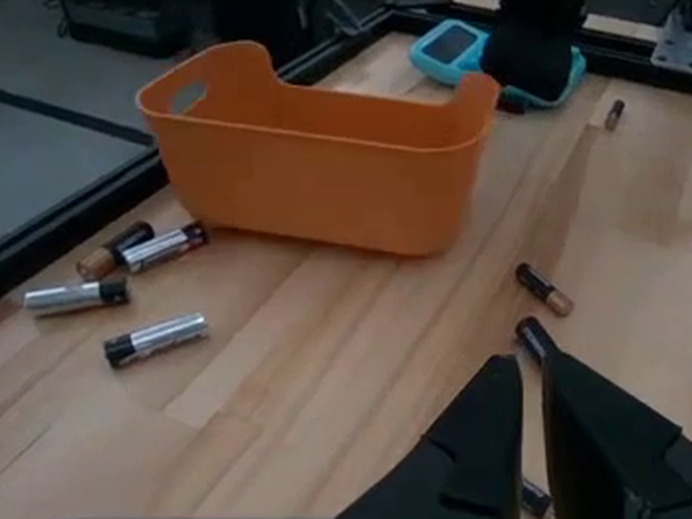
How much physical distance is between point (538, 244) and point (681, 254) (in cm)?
9.6

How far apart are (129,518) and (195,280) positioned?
5.93 inches

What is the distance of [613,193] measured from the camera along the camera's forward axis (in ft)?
1.49

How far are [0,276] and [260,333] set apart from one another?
0.497 feet

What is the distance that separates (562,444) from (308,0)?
2.47 meters

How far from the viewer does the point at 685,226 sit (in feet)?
1.37

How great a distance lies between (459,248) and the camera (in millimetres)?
411

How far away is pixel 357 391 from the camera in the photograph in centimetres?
32.5

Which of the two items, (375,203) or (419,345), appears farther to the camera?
(375,203)

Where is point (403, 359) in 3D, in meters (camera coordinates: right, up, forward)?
(0.031, -0.053, 0.340)

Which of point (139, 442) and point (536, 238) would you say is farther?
point (536, 238)

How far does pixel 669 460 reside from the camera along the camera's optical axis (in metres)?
0.06

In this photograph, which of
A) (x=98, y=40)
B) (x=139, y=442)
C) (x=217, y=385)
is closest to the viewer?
(x=139, y=442)

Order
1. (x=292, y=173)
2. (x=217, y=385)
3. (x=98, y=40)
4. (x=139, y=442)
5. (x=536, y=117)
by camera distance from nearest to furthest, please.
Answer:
(x=139, y=442)
(x=217, y=385)
(x=292, y=173)
(x=536, y=117)
(x=98, y=40)

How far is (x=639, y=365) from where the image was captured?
324 millimetres

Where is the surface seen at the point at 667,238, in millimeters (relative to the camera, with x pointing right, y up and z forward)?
(218, 15, 407)

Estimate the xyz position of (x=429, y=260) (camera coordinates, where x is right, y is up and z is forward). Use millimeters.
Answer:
(53, -1, 403)

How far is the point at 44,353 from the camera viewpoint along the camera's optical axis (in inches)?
14.17

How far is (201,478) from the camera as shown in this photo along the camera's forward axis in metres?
0.29

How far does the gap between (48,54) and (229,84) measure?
2723 mm

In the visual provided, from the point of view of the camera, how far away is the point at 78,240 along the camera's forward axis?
43.2 cm

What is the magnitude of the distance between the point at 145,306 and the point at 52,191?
183.0 centimetres
